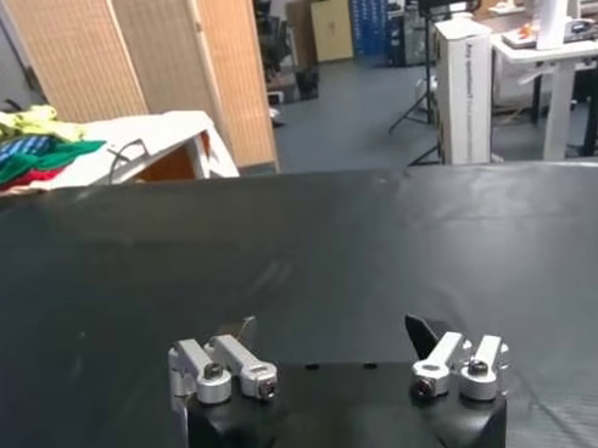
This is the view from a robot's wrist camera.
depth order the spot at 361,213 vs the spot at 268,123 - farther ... The spot at 268,123
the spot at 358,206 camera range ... 49.9 cm
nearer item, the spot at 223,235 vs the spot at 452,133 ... The spot at 223,235
